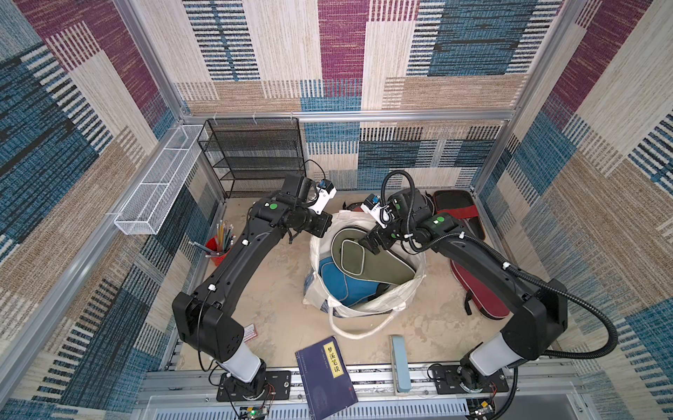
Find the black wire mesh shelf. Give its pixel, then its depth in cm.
(237, 145), 107.5 cm
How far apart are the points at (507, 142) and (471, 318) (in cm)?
68.5
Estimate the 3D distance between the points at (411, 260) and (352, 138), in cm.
53.5
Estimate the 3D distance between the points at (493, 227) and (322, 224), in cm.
84.9
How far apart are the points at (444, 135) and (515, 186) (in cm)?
32.7
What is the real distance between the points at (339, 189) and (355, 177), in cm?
9.8
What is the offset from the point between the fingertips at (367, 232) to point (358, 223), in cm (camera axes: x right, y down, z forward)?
-2.6, -2.6, 3.9
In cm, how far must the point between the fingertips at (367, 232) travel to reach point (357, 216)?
5.9
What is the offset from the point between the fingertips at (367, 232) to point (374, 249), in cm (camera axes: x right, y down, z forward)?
0.9, 4.0, -9.6
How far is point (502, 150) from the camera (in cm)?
107.0
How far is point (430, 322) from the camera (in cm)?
86.2
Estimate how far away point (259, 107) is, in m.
0.942
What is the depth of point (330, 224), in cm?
77.9
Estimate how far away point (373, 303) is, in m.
0.724
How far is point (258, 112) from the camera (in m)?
0.952
